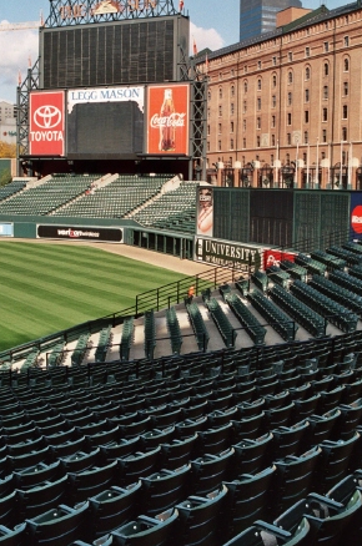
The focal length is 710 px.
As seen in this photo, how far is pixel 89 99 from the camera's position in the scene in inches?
2708

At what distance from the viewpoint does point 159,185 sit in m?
66.7

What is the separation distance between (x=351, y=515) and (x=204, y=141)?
206ft

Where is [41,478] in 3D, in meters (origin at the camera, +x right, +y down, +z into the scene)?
(-1.38, 2.04, 7.12)

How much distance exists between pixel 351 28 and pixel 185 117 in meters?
19.6

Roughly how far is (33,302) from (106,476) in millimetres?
27789

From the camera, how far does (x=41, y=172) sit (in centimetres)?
7652

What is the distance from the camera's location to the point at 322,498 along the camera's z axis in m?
5.37

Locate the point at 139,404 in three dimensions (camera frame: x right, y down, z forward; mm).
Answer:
(-664, 2089, 11344)

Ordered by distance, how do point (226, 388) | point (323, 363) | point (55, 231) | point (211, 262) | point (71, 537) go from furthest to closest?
point (55, 231), point (211, 262), point (323, 363), point (226, 388), point (71, 537)

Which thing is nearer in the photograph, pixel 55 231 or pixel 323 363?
pixel 323 363

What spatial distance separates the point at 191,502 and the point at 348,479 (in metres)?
1.32

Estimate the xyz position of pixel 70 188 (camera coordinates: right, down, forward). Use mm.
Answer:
(-10993, -8386, 70748)

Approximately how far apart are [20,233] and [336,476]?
60.2 m

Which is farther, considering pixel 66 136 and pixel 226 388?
pixel 66 136

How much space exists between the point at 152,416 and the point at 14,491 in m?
3.32

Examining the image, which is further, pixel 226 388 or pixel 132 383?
pixel 132 383

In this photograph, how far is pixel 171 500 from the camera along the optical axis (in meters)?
6.41

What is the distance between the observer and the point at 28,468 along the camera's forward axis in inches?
305

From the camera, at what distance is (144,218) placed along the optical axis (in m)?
59.9

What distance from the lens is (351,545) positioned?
525 centimetres

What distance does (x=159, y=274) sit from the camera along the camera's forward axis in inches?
1698

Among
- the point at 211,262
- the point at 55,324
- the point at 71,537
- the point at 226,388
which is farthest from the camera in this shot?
the point at 211,262
